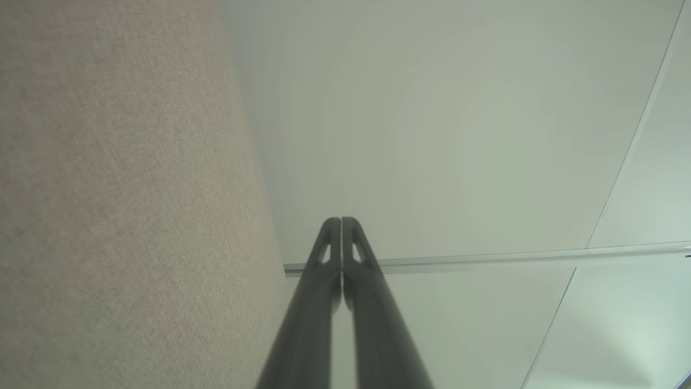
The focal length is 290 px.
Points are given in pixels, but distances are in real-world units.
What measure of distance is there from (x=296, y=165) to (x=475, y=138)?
1.506 feet

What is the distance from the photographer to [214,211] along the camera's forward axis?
10.76 inches

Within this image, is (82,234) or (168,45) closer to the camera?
(82,234)

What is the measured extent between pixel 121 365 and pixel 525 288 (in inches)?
46.48

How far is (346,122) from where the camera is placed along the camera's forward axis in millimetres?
698

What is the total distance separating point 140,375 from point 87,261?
8.2cm

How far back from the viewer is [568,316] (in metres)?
1.094

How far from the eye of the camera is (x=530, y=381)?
1.332 m

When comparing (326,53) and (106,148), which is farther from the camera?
(326,53)

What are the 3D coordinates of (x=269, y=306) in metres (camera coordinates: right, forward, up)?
(-0.109, 0.410, -0.163)

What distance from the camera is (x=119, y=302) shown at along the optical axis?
0.158 m

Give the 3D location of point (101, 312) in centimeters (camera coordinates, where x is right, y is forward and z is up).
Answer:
(-13.0, 14.6, -6.3)

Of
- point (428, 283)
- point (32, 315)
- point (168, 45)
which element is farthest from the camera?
point (428, 283)

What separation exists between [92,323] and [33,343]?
0.091ft

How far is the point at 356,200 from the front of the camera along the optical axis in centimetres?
80.8

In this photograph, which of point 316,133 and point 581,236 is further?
point 581,236

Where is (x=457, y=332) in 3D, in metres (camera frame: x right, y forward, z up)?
(0.450, 1.124, -0.554)

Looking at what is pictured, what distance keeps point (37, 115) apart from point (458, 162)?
772 millimetres

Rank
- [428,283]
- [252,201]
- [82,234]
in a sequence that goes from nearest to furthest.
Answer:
[82,234]
[252,201]
[428,283]

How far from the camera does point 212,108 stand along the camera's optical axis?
0.961 ft

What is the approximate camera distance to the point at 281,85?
25.65 inches

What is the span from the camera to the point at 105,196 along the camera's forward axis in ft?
0.506

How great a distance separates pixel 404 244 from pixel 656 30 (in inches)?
30.76
